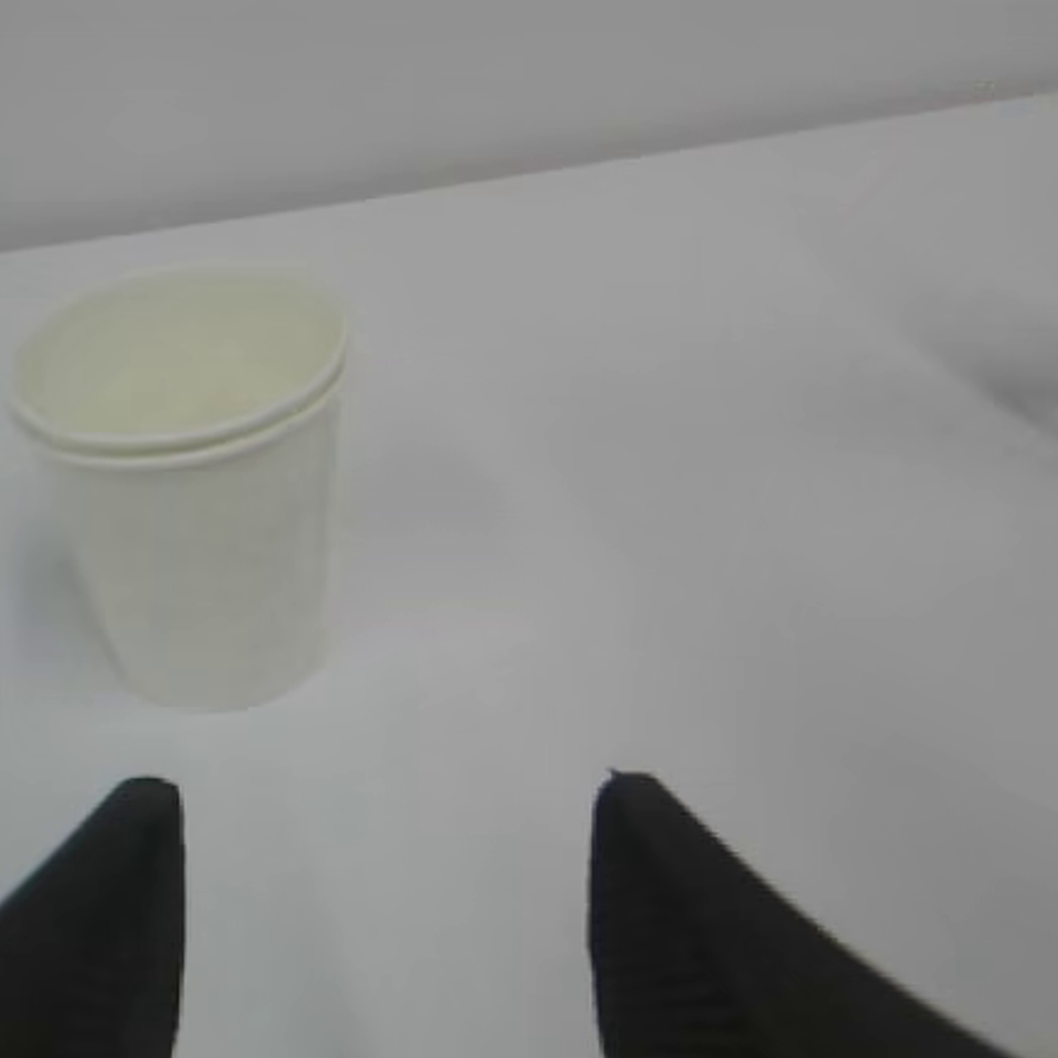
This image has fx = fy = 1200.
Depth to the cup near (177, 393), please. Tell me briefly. Along the camera's viewing axis, the cup near (177, 393) is 11.2 inches out.
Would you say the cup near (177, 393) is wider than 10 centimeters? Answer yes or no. no
